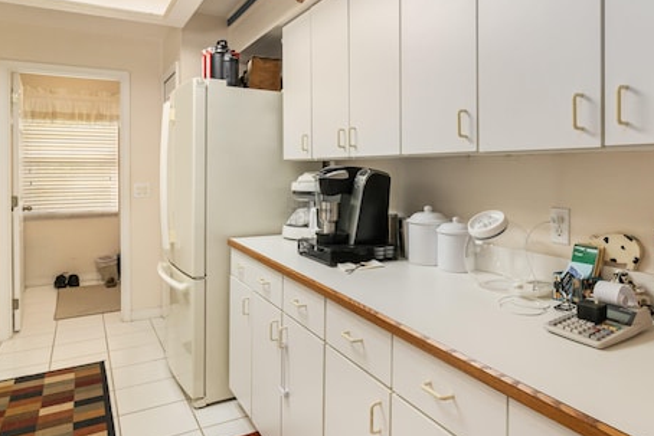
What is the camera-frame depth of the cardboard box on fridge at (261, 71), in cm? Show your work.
Edges: (245, 73), (281, 73)
Real span across the line of sight ≈ 22.6 cm
Apparent span = 281 - 245 = 36 px
Focal length ≈ 460 px
Distance from the camera = focal length · real span / apparent span = 460 · 22.6 / 36 = 288.8 cm
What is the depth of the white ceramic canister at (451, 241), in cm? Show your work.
Edges: (452, 217), (453, 272)
Real span across the line of sight ≈ 20.8 cm
Apparent span = √((453 - 452)² + (272 - 217)²) = 55 px
Distance from the camera = focal length · real span / apparent span = 460 · 20.8 / 55 = 174.0 cm
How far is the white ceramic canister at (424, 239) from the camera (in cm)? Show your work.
Edges: (426, 205), (426, 266)
Real span across the line of sight ≈ 24.5 cm
Apparent span = 266 - 205 = 61 px
Distance from the camera = focal length · real span / apparent span = 460 · 24.5 / 61 = 184.8 cm
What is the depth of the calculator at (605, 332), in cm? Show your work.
Edges: (548, 332), (651, 313)
Real span across the line of sight ≈ 24.3 cm
Apparent span = √((651 - 548)² + (332 - 313)²) = 105 px
Distance from the camera = focal length · real span / apparent span = 460 · 24.3 / 105 = 106.5 cm
